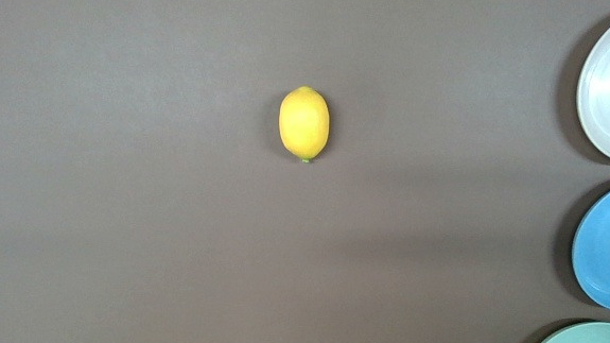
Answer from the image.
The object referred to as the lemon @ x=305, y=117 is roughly 0.09 meters long.
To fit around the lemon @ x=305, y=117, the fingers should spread 0.06 meters.
